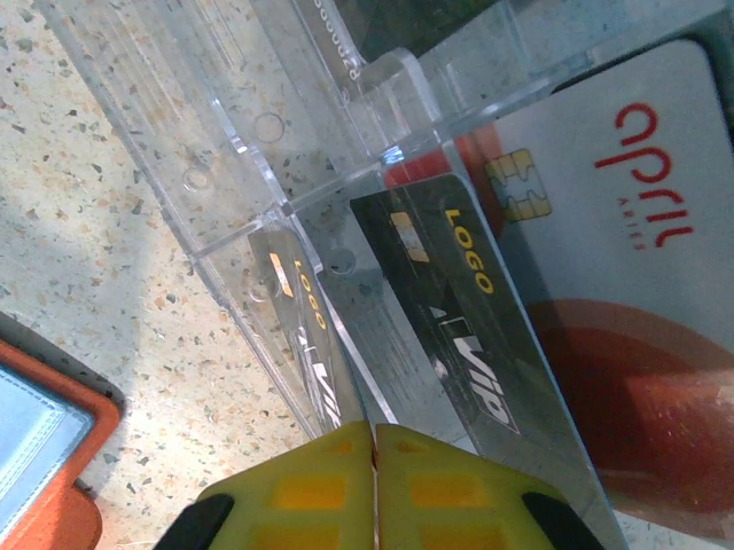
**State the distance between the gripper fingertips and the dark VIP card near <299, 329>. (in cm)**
approx. 5.0 centimeters

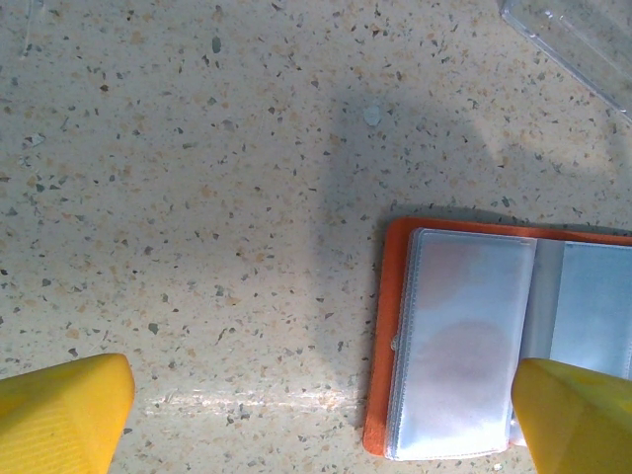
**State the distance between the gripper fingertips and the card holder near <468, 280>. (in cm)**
approx. 9.1 centimeters

